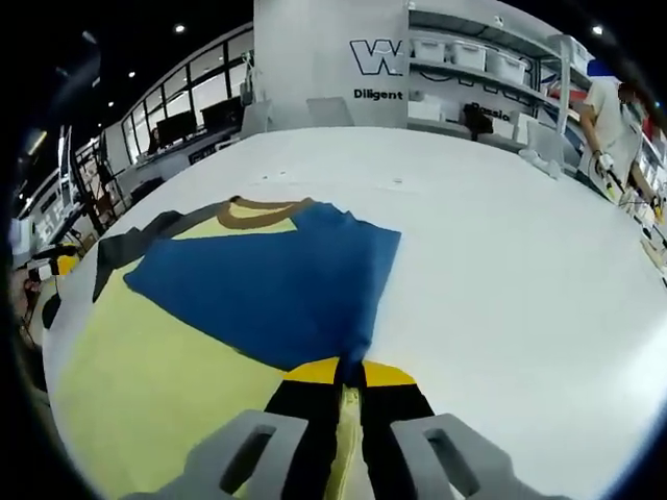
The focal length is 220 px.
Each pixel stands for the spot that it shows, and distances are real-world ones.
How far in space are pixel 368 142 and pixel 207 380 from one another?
0.61 m

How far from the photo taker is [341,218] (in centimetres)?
22.8

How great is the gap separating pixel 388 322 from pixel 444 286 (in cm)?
5.7

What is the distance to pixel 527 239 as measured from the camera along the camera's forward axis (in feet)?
0.66

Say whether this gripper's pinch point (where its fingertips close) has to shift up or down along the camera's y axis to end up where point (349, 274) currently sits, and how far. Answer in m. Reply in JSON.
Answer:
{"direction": "up", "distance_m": 0.045}

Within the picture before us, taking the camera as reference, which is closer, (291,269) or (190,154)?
(291,269)

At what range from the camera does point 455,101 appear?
1.63 metres

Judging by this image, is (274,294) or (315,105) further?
(315,105)

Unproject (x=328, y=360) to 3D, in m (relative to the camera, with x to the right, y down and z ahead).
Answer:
(-0.008, 0.050, 0.101)

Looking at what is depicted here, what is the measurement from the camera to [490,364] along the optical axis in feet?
0.36

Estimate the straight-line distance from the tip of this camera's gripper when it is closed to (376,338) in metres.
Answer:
0.01

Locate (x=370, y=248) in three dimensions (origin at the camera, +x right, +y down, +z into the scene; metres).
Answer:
(0.021, -0.010, 0.185)

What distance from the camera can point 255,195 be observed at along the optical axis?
0.31 m

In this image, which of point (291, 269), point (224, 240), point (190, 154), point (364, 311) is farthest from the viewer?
point (190, 154)

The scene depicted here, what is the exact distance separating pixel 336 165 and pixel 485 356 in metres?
0.38

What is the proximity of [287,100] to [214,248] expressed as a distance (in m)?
2.46

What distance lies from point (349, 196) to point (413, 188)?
9.7cm

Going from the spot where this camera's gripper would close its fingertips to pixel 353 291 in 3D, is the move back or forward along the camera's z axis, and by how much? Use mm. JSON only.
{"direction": "forward", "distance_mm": 24}

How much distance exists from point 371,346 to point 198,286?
6.09 inches

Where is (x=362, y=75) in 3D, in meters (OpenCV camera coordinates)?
(0.175, -1.964, 1.714)

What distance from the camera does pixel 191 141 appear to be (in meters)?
1.63

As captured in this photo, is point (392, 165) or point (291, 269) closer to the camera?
point (291, 269)

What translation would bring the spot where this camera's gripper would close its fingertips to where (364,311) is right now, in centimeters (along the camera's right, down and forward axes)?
(0.1, -2.2, 1.1)

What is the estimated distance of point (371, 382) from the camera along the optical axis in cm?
8.2

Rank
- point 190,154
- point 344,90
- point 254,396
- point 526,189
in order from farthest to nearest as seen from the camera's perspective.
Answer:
point 344,90 → point 190,154 → point 526,189 → point 254,396

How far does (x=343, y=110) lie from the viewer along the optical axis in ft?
5.38

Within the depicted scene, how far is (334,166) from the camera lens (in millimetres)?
381
